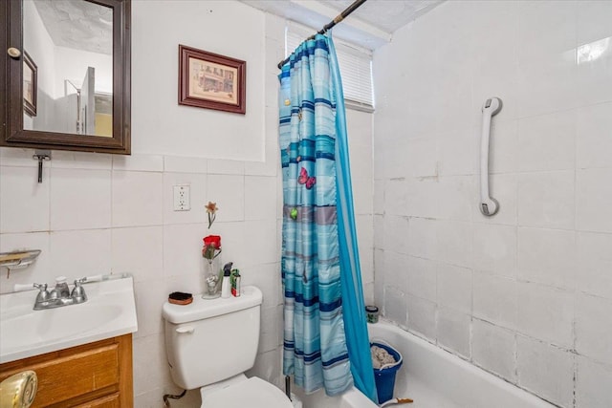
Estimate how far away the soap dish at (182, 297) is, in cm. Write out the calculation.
Endpoints: (168, 297), (193, 299)
True span ≈ 11.1 cm
Apparent span = √((193 − 168)² + (299 − 297)²) = 25 px
Focal length ≈ 290 px
Depth = focal length × true span ÷ apparent span = 290 × 11.1 ÷ 25 = 128.8 cm
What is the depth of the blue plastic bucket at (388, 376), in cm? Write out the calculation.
Endpoints: (376, 341), (384, 403)
True span ≈ 33.5 cm
Apparent span = √((384 − 376)² + (403 − 341)²) = 63 px
Depth = focal length × true span ÷ apparent span = 290 × 33.5 ÷ 63 = 154.2 cm
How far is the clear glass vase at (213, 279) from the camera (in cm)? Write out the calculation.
Endpoints: (214, 257), (212, 298)
True span ≈ 20.0 cm
Apparent span = √((214 − 212)² + (298 − 257)²) = 41 px
Depth = focal length × true span ÷ apparent span = 290 × 20.0 ÷ 41 = 141.5 cm
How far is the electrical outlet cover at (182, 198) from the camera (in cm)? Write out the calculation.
Endpoints: (181, 185), (181, 211)
True span ≈ 12.5 cm
Apparent span = 211 − 185 = 26 px
Depth = focal length × true span ÷ apparent span = 290 × 12.5 ÷ 26 = 139.4 cm
